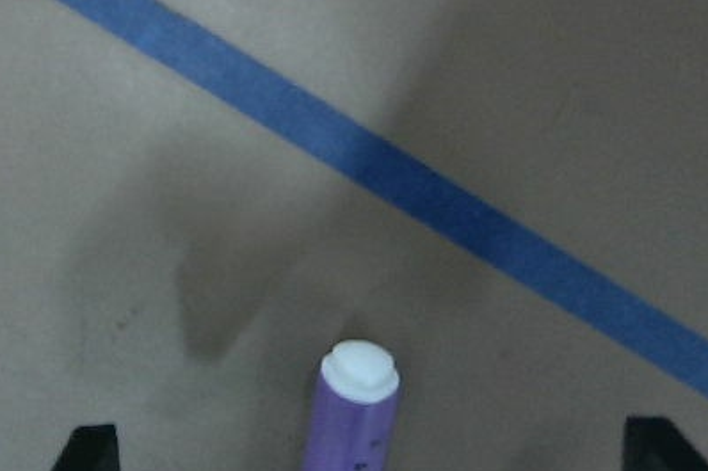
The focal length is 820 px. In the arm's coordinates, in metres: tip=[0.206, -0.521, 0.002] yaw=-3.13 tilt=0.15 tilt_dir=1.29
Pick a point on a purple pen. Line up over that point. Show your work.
Purple pen: at (358, 381)
Where the gripper would land: (365, 439)
Gap right in the image ≈ -0.002 m
Gap up in the image ≈ 0.014 m
Image right, in the arm's axes = (cos(yaw), sin(yaw)) = (cos(-3.13), sin(-3.13)) = (-1.000, -0.012)
Image up, in the arm's axes = (-sin(yaw), cos(yaw)) = (0.012, -1.000)
Move = gap right × image right + gap up × image up = -0.002 × (-1.000, -0.012) + 0.014 × (0.012, -1.000) = (0.002, -0.014) m
New position = tip + move = (0.206, -0.521) + (0.002, -0.014) = (0.208, -0.535) m
Length of the move = √(0.002² + (-0.014)²) = 0.014 m
Lined up to begin with (within 0.02 m)? 0.014 < 0.02, so yes
